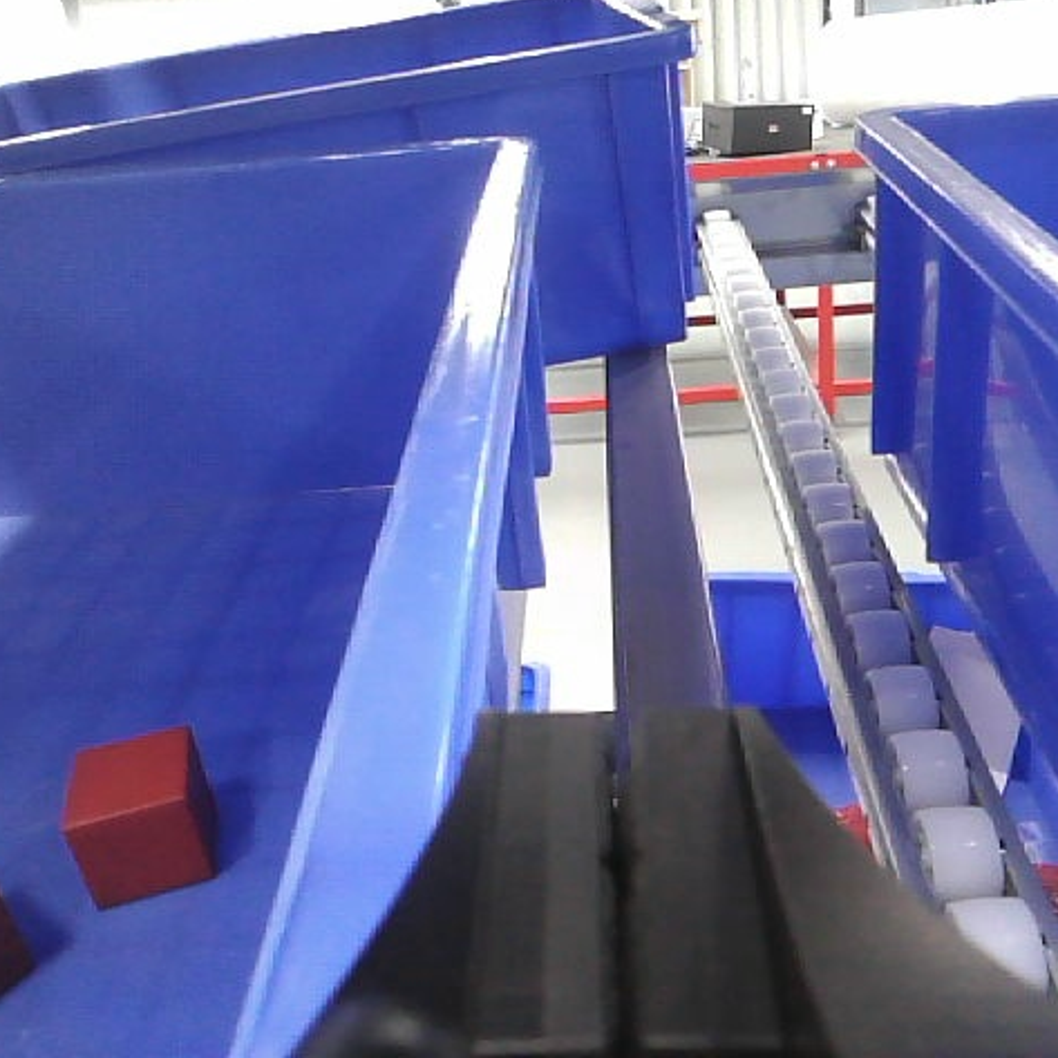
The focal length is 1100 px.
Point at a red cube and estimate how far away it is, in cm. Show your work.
Pixel: (139, 815)
Edge pixels: (117, 744), (159, 890)
Span in the image = sqrt((159 - 117)^2 + (890 - 744)^2) = 152 px
Real span: about 4.6 cm
Distance from the camera = focal length * real span / span in the image = 1100 * 4.6 / 152 = 33.3 cm
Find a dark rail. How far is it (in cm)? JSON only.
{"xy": [660, 499], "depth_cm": 51.3}
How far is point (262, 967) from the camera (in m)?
0.118
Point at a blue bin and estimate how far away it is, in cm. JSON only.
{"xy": [423, 567], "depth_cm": 18.6}
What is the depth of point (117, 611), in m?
0.491
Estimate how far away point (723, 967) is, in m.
0.074
